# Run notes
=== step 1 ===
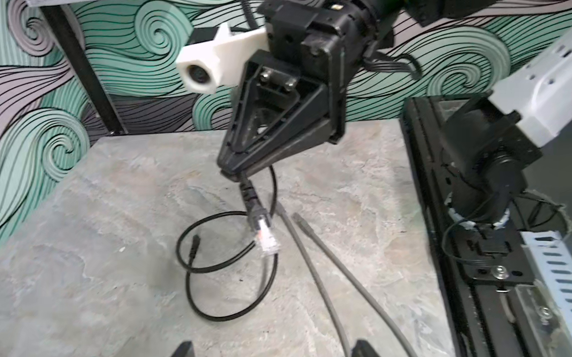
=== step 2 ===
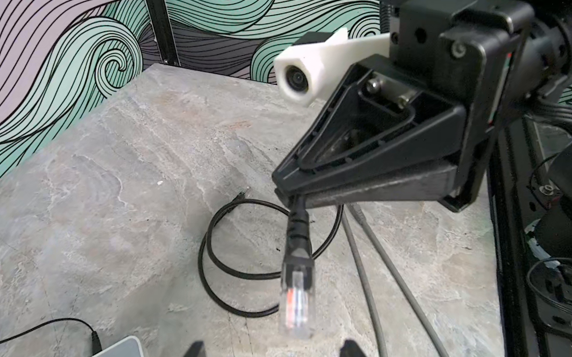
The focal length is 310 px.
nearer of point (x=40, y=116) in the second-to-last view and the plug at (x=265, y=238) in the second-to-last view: The plug at (x=265, y=238) in the second-to-last view
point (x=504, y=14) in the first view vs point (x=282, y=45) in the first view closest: Point (x=282, y=45) in the first view
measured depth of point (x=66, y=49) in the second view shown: 22.1 inches
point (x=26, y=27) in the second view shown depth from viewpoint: 19.4 inches
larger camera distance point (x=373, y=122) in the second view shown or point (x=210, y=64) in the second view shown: Point (x=210, y=64) in the second view shown
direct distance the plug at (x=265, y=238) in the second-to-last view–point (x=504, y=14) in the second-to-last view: 25.1 inches
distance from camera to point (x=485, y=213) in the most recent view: 16.7 inches
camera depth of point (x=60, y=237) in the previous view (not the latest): 20.7 inches
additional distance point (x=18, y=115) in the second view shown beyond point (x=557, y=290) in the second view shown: 6.8 inches
